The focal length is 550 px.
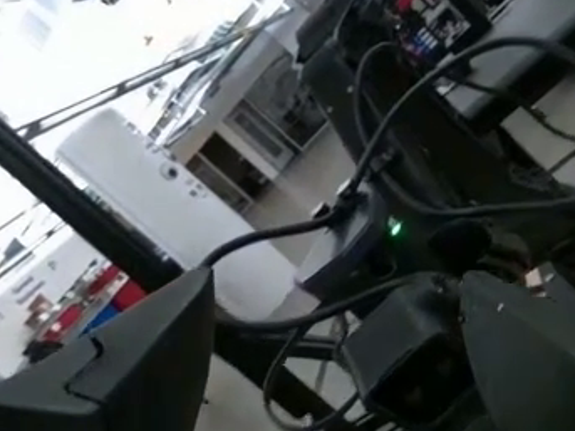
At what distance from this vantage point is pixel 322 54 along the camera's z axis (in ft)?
1.348

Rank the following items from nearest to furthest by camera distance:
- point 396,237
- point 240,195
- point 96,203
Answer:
point 396,237
point 96,203
point 240,195

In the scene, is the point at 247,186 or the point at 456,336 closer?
the point at 456,336

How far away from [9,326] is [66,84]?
1.943m

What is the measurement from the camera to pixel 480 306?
9.6 cm

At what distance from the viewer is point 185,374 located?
0.282 feet

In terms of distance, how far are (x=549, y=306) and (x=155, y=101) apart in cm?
472.8

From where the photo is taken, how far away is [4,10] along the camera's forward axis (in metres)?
3.461

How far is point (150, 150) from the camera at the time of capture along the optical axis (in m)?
4.403

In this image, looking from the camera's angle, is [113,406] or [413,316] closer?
[113,406]

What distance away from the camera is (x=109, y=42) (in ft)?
14.182

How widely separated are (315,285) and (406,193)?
4.01 inches

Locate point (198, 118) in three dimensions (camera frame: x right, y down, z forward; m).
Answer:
(-0.762, -0.836, 4.659)

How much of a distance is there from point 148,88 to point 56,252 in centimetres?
155.1

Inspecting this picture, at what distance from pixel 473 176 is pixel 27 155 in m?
0.498

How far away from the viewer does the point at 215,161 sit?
185.78 inches

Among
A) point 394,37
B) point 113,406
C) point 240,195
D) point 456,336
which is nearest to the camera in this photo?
point 113,406

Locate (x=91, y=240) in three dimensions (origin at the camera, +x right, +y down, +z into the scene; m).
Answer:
(-0.231, 0.029, 0.643)

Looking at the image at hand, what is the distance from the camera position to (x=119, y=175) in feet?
14.053

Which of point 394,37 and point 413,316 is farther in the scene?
point 394,37

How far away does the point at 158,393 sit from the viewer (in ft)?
0.245

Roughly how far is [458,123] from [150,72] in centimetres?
430.9

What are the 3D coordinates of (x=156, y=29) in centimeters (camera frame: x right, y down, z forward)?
(-106.0, -151.0, 436.8)
